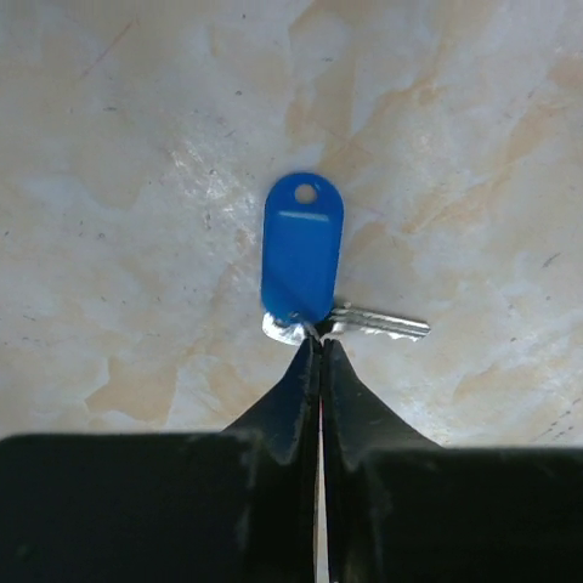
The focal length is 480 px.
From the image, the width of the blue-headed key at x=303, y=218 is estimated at 0.9 in.
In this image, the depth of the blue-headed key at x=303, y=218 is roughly 5.1 in.
